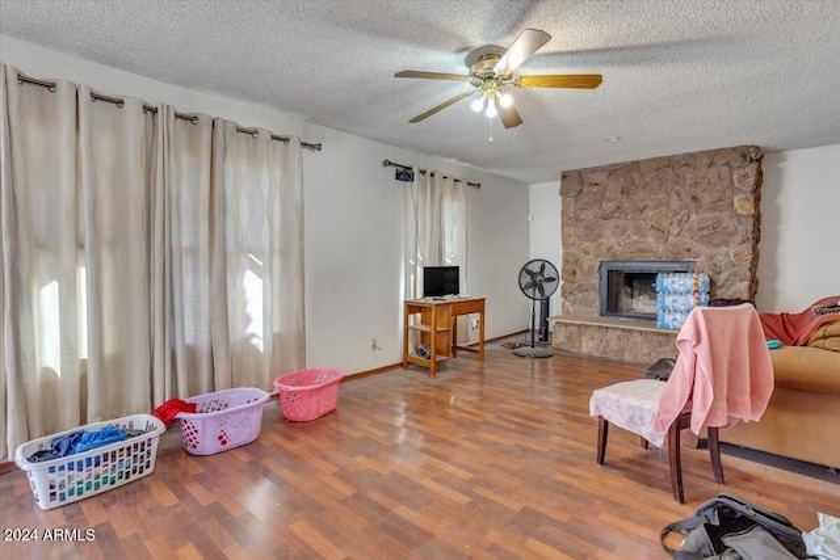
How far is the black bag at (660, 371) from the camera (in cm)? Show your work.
Opposite edges: (646, 369), (673, 369)
Actual span ~ 21.2 cm
Span in pixels = 673 - 646 = 27 px
Focal length ~ 410 px
Depth = focal length * actual span / span in pixels = 410 * 21.2 / 27 = 321.9 cm
